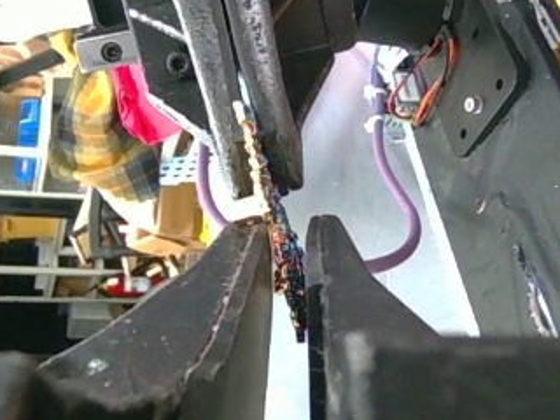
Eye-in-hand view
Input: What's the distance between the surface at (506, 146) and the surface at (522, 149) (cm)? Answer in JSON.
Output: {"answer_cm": 1.3}
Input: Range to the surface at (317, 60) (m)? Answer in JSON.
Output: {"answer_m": 0.196}
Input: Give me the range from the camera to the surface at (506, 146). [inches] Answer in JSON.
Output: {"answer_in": 15.2}
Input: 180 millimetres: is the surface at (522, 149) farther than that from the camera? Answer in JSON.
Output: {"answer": true}
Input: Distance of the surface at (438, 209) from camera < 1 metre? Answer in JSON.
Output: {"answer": true}
